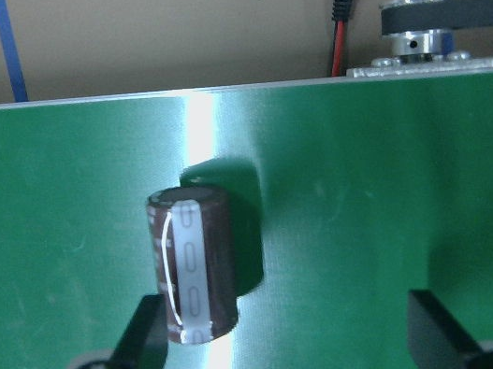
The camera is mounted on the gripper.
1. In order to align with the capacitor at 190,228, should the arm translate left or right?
In this image, the capacitor at 190,228 sits on the gripper's left.
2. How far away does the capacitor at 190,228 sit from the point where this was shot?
Relative to the camera, the capacitor at 190,228 sits at a depth of 153 millimeters.
